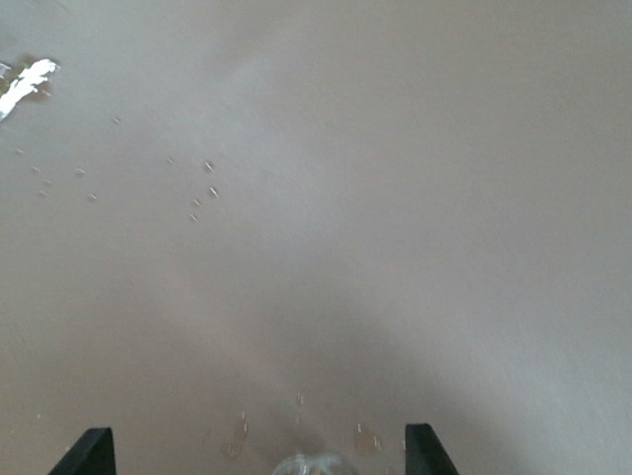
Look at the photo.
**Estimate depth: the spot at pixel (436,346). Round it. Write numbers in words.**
Thirty-six centimetres

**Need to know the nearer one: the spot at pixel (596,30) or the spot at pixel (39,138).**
The spot at pixel (596,30)

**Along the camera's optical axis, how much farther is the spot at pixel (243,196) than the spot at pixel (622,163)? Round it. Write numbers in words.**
Ten centimetres

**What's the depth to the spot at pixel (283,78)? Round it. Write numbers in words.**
Forty-nine centimetres

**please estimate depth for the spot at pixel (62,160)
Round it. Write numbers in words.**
Fifty-six centimetres

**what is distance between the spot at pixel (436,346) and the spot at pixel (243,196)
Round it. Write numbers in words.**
Twenty-two centimetres

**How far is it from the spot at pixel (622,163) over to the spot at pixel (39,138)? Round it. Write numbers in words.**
Sixty centimetres

